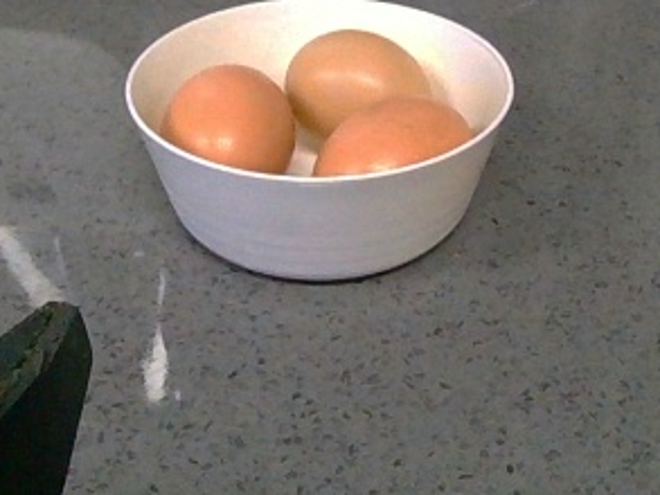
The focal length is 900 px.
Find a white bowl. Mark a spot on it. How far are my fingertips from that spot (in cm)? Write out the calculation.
Where the fingertips would meet: at (434, 331), depth ≈ 10.0 cm
White bowl: at (296, 226), depth ≈ 24.2 cm
Forward = object depth - fingertip depth = 24.2 - 10.0 = 14.2 cm
Right of the fingertips ≈ -2.6 cm
Down from the fingertips ≈ 0.3 cm
Straight-line distance = √(forward² + right² + down²) = √(14.2² + (-2.6)² + 0.3²) = 14.4 cm
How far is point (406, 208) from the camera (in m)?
0.244
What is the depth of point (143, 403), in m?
0.225
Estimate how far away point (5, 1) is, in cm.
44.1
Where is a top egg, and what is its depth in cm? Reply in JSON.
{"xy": [345, 73], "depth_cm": 29.3}
